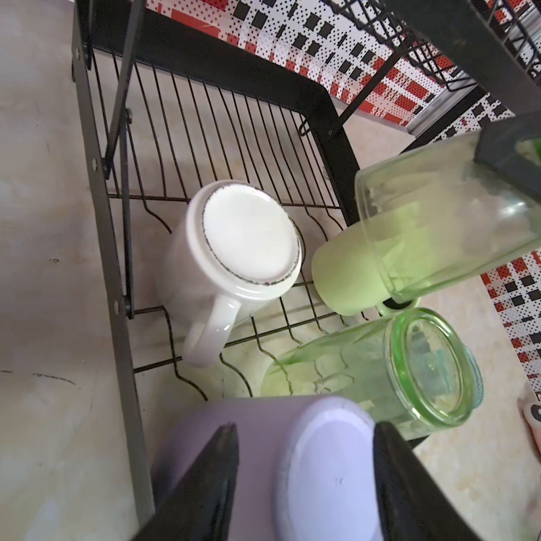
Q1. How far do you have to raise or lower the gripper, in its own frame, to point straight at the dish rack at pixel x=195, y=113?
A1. 79 millimeters up

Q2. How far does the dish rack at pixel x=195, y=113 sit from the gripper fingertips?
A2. 360 millimeters

